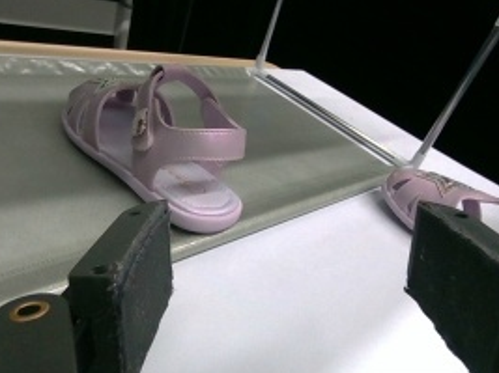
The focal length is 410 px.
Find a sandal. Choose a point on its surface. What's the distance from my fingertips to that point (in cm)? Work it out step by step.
Where the fingertips would meet: pixel (290, 228), depth: about 11.4 cm
Sandal: pixel (169, 159), depth: about 22.8 cm
Ahead = object depth - fingertip depth = 22.8 - 11.4 = 11.4 cm
Right of the fingertips: about -5.8 cm
Down from the fingertips: about -3.1 cm
Straight-line distance = sqrt(ahead^2 + right^2 + down^2) = sqrt(11.4^2 + (-5.8)^2 + (-3.1)^2) = 13.2 cm
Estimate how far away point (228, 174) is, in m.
0.32
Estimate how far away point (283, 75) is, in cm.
59.9
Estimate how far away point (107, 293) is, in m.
0.07
